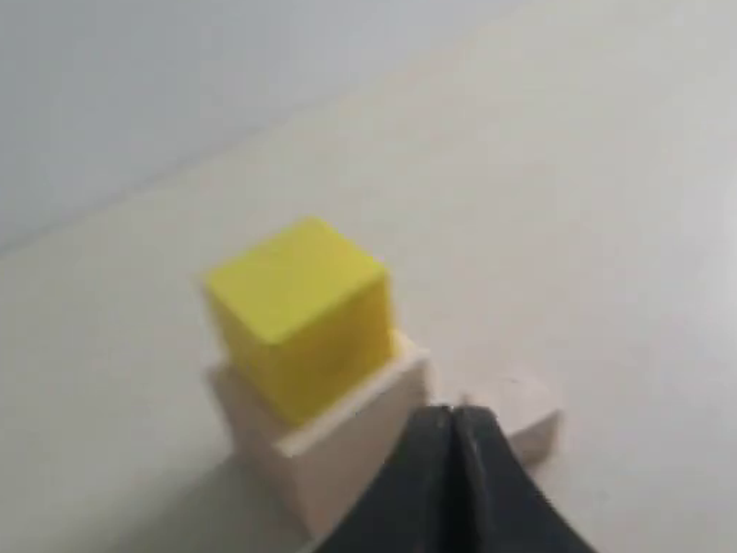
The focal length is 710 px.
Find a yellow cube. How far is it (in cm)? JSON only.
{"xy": [301, 310], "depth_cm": 29.0}
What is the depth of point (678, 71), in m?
0.727
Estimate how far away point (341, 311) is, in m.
0.296
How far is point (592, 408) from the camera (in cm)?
42.5
